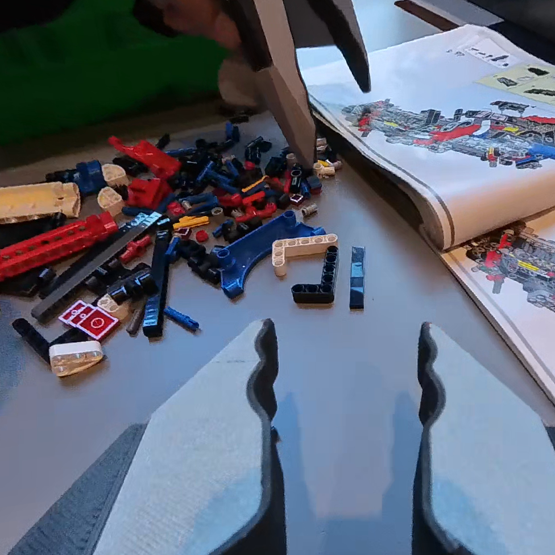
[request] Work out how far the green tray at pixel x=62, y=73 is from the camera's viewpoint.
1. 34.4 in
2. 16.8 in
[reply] 2.
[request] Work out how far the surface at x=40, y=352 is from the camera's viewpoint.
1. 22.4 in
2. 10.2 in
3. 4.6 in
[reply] 2.
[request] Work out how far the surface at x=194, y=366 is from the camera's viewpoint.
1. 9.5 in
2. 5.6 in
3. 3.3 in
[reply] 1.
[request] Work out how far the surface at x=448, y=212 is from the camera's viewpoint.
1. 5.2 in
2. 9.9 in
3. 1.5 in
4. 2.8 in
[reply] 2.
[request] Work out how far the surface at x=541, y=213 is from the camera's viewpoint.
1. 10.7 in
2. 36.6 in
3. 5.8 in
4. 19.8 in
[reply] 1.
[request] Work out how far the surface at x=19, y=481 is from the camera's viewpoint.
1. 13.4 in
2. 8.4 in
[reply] 2.
